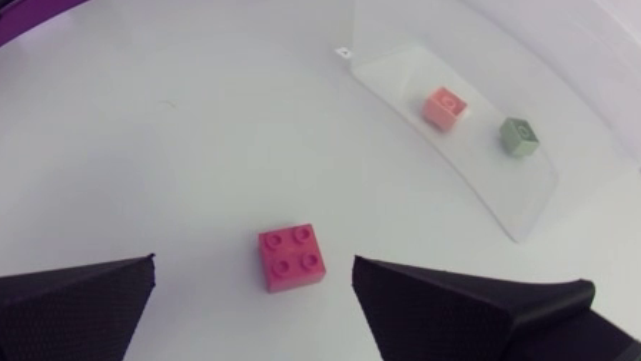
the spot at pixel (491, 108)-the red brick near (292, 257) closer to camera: The red brick near (292, 257)
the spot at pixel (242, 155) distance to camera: 232 millimeters
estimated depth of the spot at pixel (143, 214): 192 millimeters
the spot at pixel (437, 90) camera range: 235 millimeters
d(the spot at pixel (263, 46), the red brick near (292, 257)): 235 millimeters
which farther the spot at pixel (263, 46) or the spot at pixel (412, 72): The spot at pixel (263, 46)
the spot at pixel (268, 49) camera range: 314 millimeters
